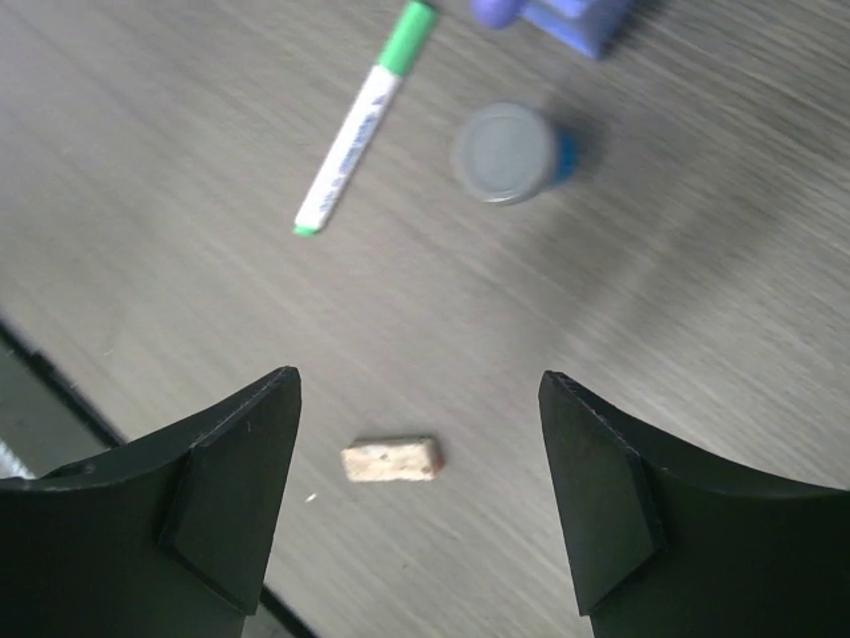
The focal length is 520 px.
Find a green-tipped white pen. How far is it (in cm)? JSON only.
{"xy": [415, 25], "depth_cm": 22.3}
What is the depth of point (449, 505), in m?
0.29
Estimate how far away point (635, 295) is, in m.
0.22
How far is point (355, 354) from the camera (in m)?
0.29
